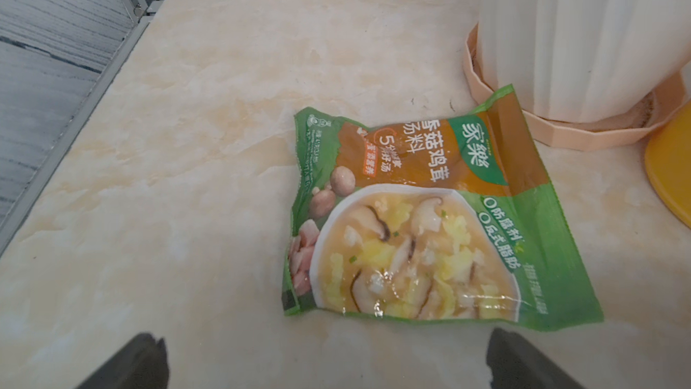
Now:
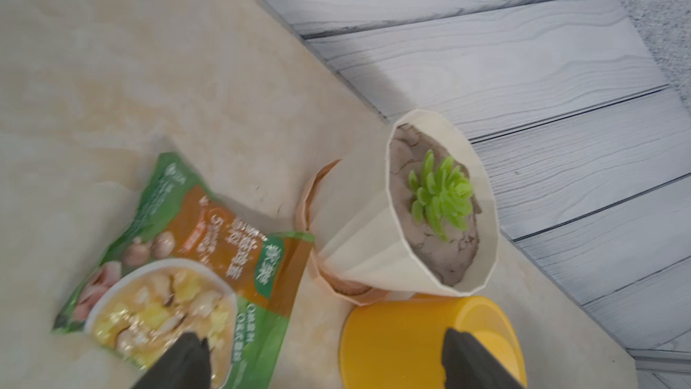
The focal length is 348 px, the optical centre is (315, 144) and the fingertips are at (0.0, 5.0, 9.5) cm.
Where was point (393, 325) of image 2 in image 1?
out of view
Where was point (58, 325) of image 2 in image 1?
[287, 306]
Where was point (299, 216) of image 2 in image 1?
[478, 89]
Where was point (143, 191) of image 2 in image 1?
[299, 154]
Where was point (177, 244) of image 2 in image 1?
[356, 174]
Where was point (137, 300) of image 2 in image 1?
[348, 243]
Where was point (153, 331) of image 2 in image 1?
[386, 271]
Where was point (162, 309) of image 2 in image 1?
[382, 244]
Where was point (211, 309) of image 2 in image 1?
[439, 219]
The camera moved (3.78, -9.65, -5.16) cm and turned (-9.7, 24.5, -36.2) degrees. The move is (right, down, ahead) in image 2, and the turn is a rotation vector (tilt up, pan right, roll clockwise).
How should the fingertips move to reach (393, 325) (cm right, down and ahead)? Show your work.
Match in image 1: out of view, so can't triangulate
Depth ≈ 28.1 cm
Right of the camera ≈ 6.3 cm
Down from the camera ≈ 13.6 cm
Offset = (right, down, depth) − fingertips = (6.3, 13.6, 28.1) − (0.0, 5.0, 9.5) = (6.3, 8.6, 18.6) cm
Would the fingertips close on that exact spot? no
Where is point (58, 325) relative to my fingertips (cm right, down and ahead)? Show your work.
Match in image 1: (287, 306)
Lens distortion: small
Corrected for the turn = (287, 306) rotated by (9.7, -24.5, 36.2) degrees = (47, 163)
Shift in y = 163 − 325 = -162 px
Pixels from centre = 163 − 144 = 19 px
Depth = (focal length × move down − pixels from centre × move ahead) ÷ shift = (348 × (-9.65) − 19 × (-5.16)) ÷ (-162) = (-3358.2 − (-98.04)) ÷ (-162) = -3260.16 ÷ (-162) = 20.1 cm
Right of the camera ≈ -14.9 cm
Down from the camera ≈ 9.7 cm
Offset = (right, down, depth) − fingertips = (-14.9, 9.7, 20.1) − (0.0, 5.0, 9.5) = (-14.9, 4.7, 10.6) cm
Would the fingertips close on that exact spot? no
